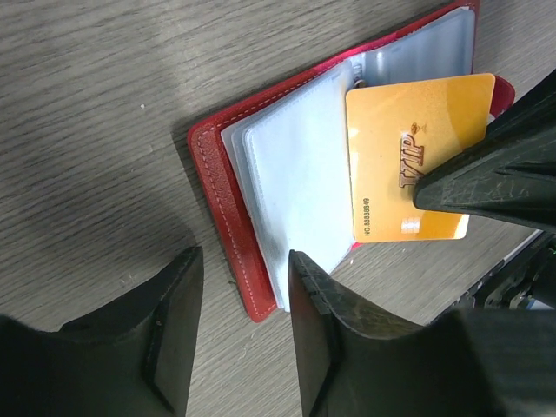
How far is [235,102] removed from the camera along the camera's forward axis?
0.441 feet

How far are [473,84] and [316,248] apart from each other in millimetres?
92

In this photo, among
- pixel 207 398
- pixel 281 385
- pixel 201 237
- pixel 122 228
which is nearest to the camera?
pixel 122 228

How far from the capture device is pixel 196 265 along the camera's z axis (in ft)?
0.413

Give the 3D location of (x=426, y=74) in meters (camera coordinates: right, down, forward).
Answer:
(0.067, -0.061, 0.176)

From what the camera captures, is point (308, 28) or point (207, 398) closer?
point (308, 28)

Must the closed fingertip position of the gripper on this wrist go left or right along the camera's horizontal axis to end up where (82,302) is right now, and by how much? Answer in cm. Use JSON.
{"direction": "left", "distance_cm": 5.5}

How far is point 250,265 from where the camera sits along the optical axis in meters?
0.164

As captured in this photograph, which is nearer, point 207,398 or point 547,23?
point 207,398

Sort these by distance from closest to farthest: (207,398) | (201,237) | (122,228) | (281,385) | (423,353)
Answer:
(423,353), (122,228), (201,237), (207,398), (281,385)

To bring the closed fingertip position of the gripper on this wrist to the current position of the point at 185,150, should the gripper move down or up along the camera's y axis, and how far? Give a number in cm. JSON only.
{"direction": "up", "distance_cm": 3.9}

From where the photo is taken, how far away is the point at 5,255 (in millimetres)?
107

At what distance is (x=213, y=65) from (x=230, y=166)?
0.035 meters

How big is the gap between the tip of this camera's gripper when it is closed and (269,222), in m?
0.017

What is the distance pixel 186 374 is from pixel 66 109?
84 mm

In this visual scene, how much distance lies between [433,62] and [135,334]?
172 millimetres

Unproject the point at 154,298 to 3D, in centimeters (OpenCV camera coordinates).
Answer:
(-3.0, 2.2, 8.9)

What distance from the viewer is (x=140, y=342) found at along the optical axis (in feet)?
0.202

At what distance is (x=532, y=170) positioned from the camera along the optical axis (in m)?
0.154

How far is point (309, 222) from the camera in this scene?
16.7 cm

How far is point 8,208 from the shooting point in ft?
0.335

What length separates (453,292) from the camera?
328 mm

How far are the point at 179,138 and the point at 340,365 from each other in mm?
92

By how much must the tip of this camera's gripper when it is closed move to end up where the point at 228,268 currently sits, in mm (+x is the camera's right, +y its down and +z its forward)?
(-8, 8, 14)

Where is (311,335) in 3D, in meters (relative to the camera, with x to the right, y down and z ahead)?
(0.008, 0.030, 0.089)

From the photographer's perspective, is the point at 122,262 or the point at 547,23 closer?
the point at 122,262

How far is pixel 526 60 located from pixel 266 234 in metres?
0.212
